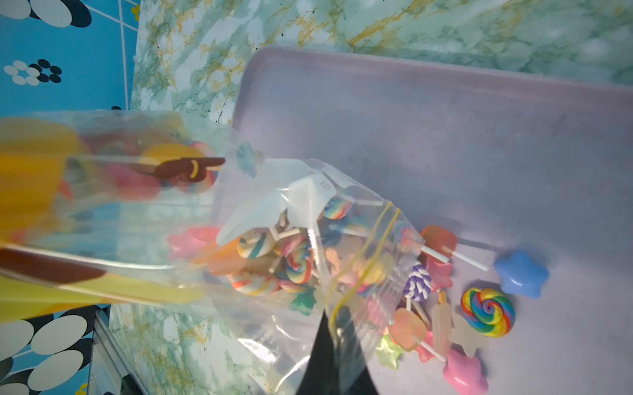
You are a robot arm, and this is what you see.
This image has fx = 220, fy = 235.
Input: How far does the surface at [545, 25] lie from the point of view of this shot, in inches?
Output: I'd estimate 5.1 inches.
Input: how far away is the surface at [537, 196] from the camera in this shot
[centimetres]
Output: 12.7 centimetres.
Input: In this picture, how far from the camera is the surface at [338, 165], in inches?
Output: I'd say 7.6 inches.
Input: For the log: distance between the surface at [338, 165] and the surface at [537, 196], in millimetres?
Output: I get 132 millimetres.
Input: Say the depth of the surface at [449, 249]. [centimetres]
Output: Depth: 14.5 centimetres.
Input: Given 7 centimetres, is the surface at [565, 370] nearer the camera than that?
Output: No
